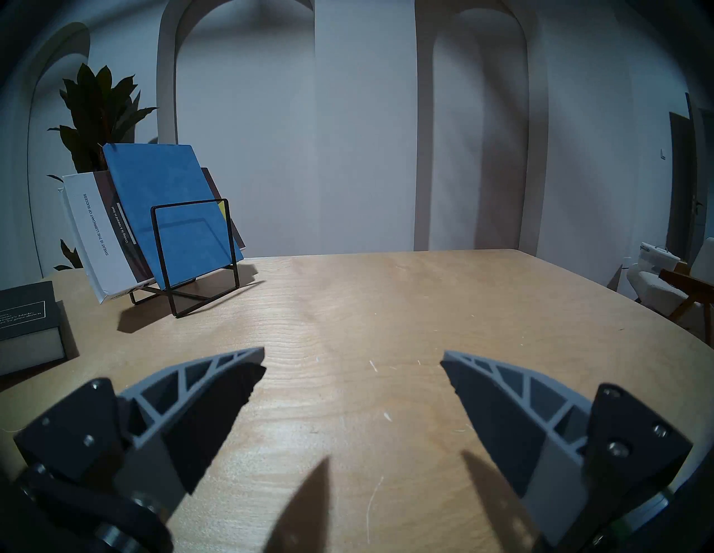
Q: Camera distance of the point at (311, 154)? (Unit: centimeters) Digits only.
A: 146.1
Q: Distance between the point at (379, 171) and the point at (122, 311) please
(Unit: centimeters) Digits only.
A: 125.0
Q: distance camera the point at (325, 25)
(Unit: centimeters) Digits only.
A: 111.4
